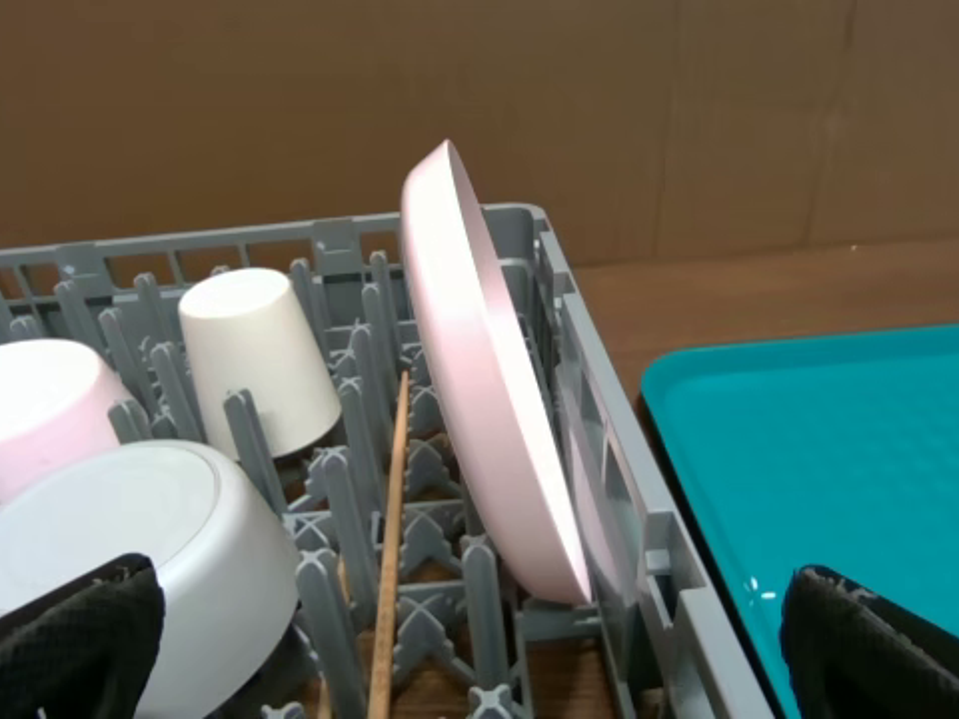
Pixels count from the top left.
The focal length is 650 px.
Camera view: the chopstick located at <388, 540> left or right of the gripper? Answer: The chopstick located at <388, 540>? left.
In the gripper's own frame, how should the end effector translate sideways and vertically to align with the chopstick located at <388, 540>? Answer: The alignment correction needed for the chopstick located at <388, 540> in the gripper's frame is 3.9 cm to the left and 12.9 cm down.
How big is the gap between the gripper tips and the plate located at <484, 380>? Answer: The fingertips are 8.5 cm from the plate located at <484, 380>.
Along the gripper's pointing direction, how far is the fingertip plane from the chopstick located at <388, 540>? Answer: Around 15.7 cm to go.
